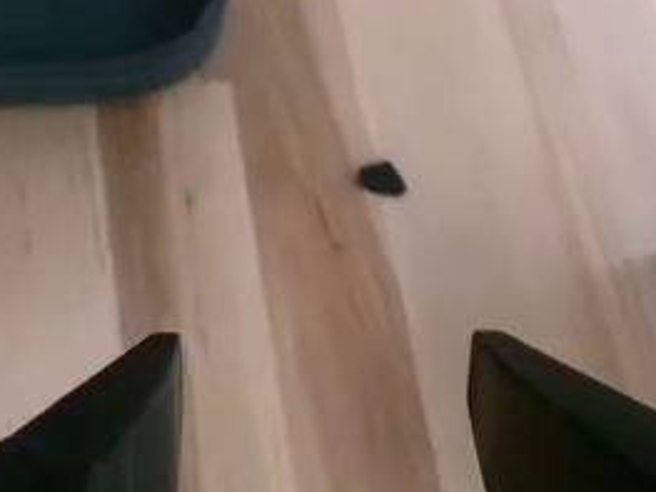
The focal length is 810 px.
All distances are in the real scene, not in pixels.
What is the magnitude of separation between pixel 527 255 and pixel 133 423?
217mm

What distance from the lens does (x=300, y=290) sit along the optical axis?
249mm

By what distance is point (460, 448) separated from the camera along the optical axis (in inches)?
9.83

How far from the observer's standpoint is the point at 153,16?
0.233 m

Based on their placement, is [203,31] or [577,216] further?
[577,216]

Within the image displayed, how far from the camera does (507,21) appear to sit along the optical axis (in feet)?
1.004

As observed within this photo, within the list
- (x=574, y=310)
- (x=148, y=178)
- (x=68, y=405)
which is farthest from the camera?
(x=574, y=310)

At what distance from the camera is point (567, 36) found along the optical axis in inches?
12.28

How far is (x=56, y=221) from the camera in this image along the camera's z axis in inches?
9.17

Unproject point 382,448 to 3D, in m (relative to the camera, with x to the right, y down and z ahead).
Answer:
(0.016, 0.059, 0.242)

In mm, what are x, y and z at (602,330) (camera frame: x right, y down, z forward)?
(90, 28, 277)

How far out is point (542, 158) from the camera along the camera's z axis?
0.292m

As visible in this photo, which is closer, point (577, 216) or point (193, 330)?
point (193, 330)

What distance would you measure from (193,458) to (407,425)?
0.065 meters

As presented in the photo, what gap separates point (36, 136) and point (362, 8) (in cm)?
12.3

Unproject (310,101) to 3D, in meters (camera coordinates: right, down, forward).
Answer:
(-0.006, -0.048, 0.270)

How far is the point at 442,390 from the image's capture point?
25.4cm

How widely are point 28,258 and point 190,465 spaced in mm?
74

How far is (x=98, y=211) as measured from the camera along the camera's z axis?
238mm

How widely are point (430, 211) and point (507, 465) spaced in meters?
0.180

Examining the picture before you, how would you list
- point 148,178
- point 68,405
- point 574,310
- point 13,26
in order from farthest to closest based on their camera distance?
point 574,310 > point 148,178 > point 13,26 > point 68,405

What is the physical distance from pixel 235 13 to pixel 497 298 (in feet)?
0.422
